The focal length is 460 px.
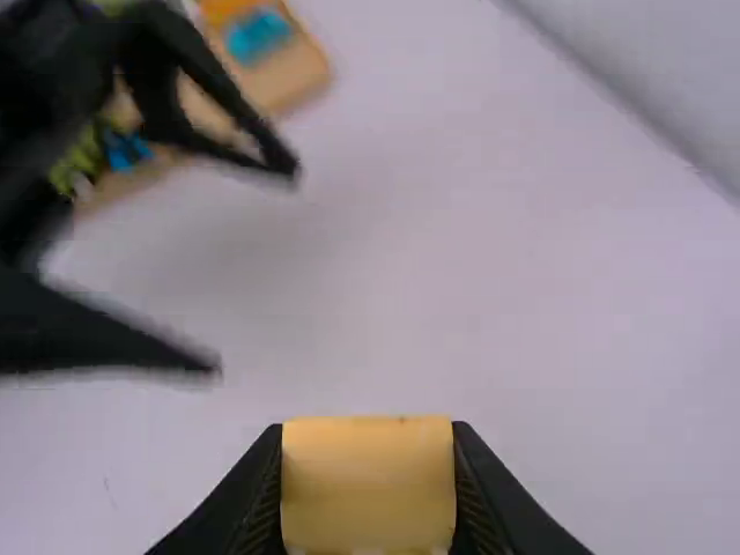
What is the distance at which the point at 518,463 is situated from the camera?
0.27 meters

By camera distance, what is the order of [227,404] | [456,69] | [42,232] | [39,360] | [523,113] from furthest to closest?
[456,69]
[523,113]
[227,404]
[42,232]
[39,360]

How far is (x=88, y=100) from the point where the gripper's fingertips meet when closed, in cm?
15.3

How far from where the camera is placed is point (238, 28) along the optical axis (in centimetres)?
42.8

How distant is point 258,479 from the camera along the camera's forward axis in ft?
0.23

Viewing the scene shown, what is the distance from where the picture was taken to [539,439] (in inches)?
10.73

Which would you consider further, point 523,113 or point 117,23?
point 523,113

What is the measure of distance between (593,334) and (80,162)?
16.53 inches

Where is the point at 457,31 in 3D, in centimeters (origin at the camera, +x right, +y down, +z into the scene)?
(8.1, -23.7, 42.4)

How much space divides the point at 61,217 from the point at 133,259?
7.95 inches

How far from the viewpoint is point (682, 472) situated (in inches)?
10.09

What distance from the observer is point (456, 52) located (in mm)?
414

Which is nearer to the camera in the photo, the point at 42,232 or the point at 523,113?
the point at 42,232

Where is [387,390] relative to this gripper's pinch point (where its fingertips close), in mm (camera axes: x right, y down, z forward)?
(10, 35, 200)

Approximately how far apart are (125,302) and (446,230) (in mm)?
251

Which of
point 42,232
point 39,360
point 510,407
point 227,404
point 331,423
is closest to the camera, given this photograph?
point 331,423

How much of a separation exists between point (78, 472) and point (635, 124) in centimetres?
48.2

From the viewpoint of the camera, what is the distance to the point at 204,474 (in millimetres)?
287

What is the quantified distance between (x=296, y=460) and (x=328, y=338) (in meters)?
0.23

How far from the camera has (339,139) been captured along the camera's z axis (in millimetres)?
387

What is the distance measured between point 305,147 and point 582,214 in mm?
228

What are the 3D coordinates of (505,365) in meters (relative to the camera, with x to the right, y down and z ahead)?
(0.087, 0.054, 0.293)

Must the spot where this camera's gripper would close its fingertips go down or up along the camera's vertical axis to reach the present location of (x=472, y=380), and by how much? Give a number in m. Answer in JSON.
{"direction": "down", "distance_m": 0.028}

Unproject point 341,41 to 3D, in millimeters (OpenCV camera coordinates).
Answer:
(-29, -235, 437)

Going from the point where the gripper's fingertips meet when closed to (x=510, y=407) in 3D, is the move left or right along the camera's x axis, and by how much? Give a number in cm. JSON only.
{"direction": "right", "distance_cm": 8.6}

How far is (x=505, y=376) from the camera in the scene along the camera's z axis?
11.43 inches
